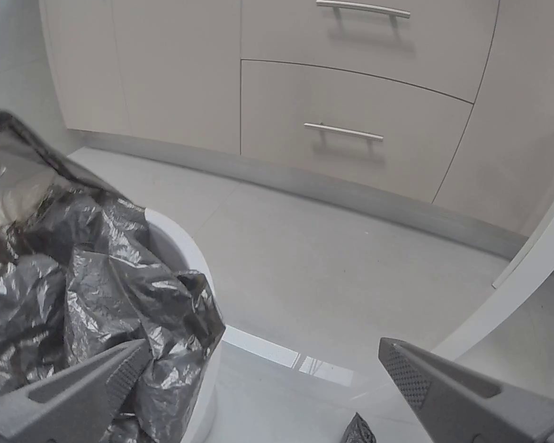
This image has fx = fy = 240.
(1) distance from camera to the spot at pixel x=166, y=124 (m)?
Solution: 0.593
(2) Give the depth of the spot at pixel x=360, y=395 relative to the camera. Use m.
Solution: 0.303
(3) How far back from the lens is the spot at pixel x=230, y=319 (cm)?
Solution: 38.4
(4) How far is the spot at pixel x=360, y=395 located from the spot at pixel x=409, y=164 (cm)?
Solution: 42.5
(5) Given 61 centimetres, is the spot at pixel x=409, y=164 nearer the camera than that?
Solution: Yes
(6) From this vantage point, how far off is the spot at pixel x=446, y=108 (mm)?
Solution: 372
